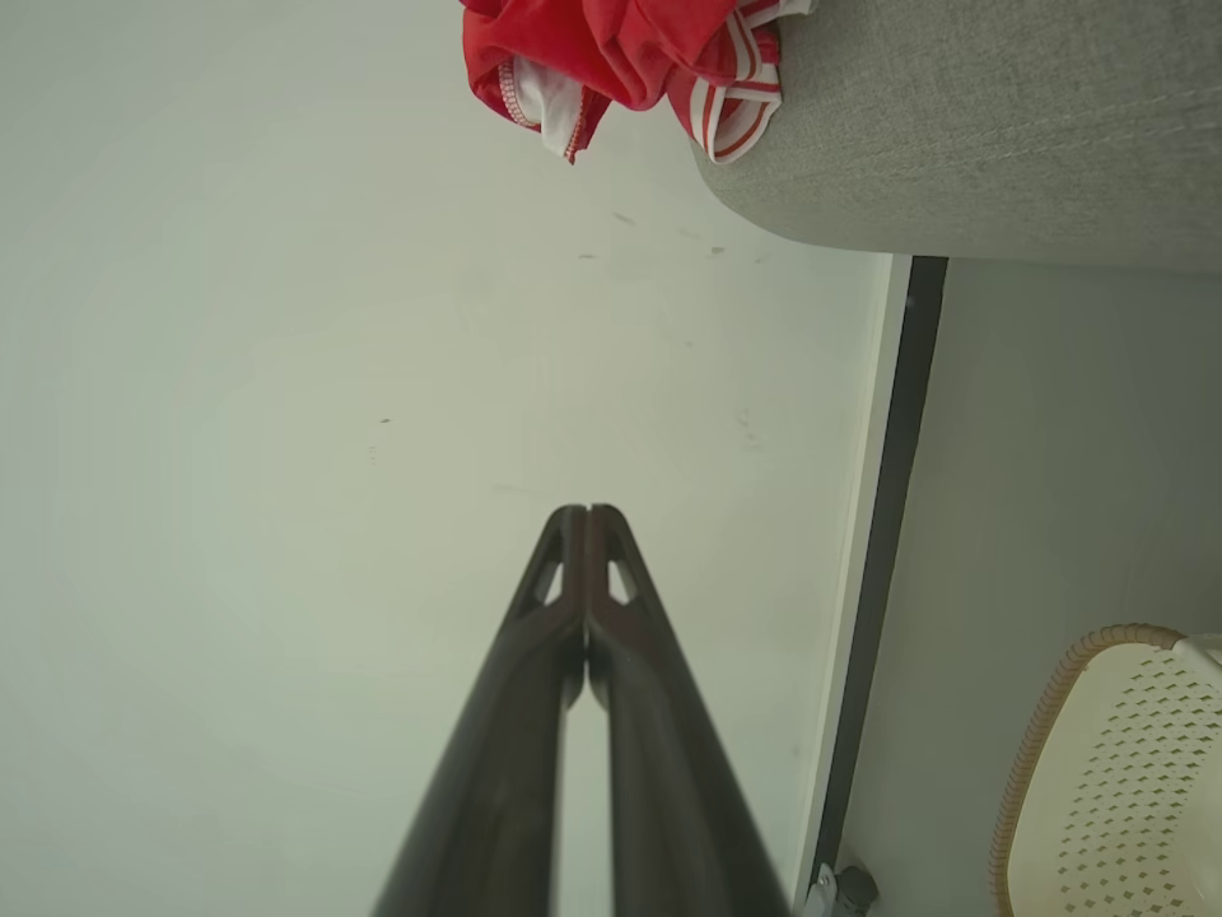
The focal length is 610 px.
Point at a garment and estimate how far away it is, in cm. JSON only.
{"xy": [563, 55], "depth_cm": 24.0}
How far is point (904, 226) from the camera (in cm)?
28.3
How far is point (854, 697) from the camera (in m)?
0.868
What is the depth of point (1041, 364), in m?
0.542
